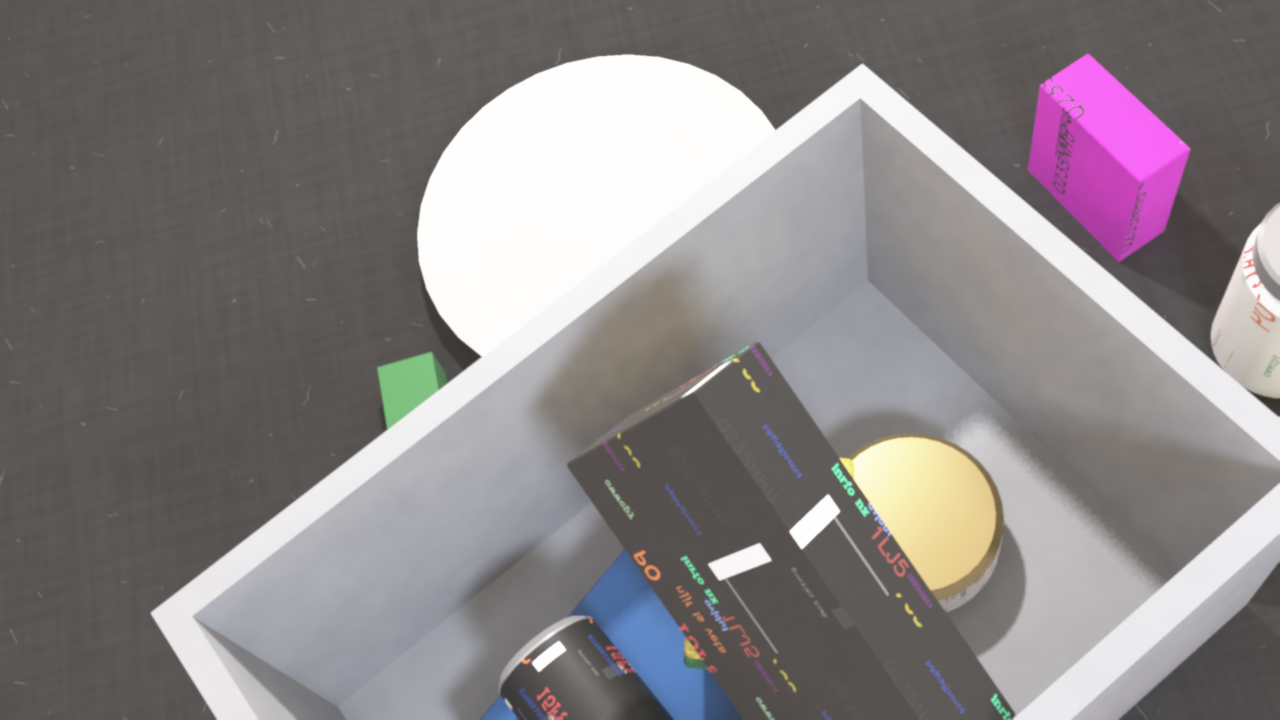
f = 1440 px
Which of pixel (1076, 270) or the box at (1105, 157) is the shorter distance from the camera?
pixel (1076, 270)

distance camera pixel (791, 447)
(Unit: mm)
approximately 509 mm

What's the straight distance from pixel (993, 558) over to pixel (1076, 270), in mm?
approximately 159 mm

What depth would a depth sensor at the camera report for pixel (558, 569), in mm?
approximately 735 mm

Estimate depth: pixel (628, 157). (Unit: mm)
approximately 836 mm

